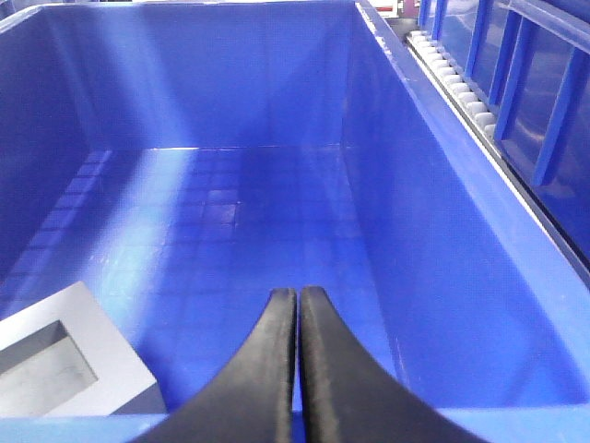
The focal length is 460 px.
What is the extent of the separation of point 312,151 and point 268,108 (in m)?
0.073

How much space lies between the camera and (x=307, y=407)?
91mm

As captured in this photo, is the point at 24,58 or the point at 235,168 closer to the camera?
the point at 24,58

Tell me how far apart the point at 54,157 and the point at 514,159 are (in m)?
0.497

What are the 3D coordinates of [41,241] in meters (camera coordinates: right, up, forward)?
(-0.234, -0.032, 0.425)

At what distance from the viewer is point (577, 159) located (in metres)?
0.406

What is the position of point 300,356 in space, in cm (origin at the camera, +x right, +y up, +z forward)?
(0.1, -3.4, 10.4)

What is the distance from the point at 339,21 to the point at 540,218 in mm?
285

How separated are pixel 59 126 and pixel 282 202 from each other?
25.1cm

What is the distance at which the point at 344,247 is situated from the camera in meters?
0.411

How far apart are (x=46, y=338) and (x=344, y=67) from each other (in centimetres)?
39.7

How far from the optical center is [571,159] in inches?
16.35

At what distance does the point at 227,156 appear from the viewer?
1.813 feet

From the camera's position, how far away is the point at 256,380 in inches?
2.95

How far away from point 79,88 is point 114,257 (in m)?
0.226

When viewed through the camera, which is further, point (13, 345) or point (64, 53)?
point (64, 53)

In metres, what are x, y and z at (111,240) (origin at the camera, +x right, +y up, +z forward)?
(-0.171, -0.031, 0.428)

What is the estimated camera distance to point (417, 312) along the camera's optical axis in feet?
0.876

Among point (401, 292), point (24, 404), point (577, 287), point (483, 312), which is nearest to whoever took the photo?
point (577, 287)

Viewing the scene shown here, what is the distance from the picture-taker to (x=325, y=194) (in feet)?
1.586

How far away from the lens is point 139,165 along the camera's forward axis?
0.538 meters

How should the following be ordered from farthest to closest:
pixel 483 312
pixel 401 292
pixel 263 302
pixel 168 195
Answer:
pixel 168 195, pixel 263 302, pixel 401 292, pixel 483 312
